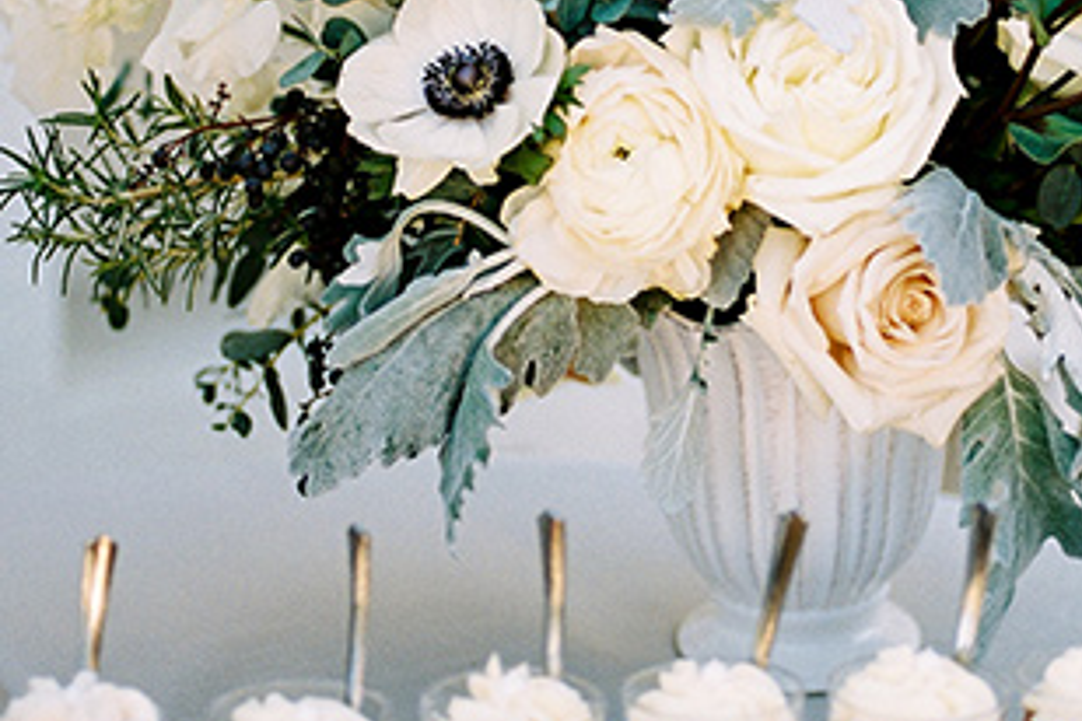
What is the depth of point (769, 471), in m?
1.30
